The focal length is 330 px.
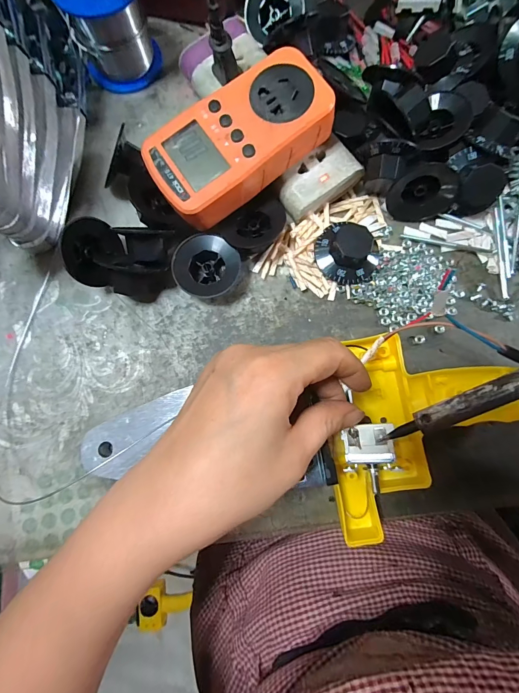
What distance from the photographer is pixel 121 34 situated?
25.5 cm

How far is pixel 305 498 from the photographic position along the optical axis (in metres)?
0.236

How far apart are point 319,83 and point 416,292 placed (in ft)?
0.521

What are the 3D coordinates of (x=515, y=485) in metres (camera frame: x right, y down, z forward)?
(0.179, 0.097, 0.237)

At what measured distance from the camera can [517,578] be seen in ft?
1.112

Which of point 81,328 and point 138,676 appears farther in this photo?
point 138,676

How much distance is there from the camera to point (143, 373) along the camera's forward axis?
248 millimetres

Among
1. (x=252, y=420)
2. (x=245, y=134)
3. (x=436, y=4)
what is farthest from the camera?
(x=436, y=4)

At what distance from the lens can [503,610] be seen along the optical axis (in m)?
0.296

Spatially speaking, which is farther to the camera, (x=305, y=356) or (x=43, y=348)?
(x=43, y=348)

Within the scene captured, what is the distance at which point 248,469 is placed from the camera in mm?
141

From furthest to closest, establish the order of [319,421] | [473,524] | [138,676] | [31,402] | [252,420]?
[138,676], [473,524], [31,402], [319,421], [252,420]

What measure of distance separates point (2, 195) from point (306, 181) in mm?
204

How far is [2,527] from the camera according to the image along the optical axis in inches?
9.13

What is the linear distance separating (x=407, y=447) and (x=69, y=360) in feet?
0.823

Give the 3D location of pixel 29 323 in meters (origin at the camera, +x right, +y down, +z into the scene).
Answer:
(-0.176, -0.018, 0.254)

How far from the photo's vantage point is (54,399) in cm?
24.5

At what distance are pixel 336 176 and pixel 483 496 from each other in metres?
0.250

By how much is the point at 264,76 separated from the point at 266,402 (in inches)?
8.50

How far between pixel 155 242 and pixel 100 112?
14.8cm

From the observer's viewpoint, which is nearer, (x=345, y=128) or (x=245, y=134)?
(x=245, y=134)

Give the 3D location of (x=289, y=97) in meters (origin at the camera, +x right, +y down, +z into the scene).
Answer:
(0.020, -0.164, 0.211)

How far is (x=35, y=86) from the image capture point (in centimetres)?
22.8
